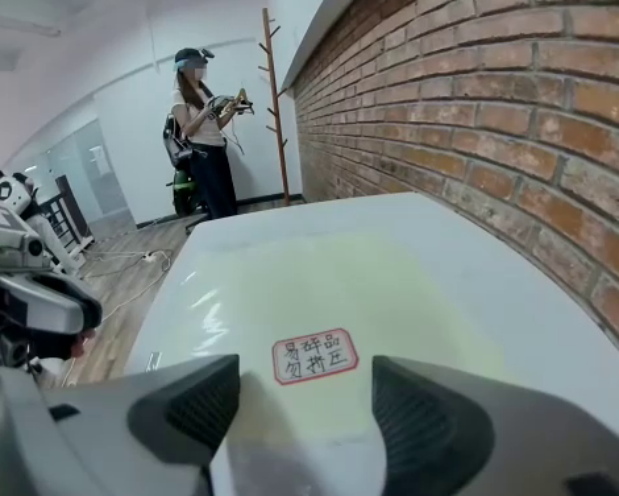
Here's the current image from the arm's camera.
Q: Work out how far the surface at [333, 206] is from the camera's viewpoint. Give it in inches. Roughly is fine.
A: 18 inches
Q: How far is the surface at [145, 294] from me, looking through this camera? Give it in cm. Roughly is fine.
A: 128 centimeters
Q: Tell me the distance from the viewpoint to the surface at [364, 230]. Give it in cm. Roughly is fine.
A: 36 centimeters
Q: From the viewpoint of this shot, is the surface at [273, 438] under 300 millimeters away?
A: yes
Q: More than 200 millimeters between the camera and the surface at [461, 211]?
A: yes
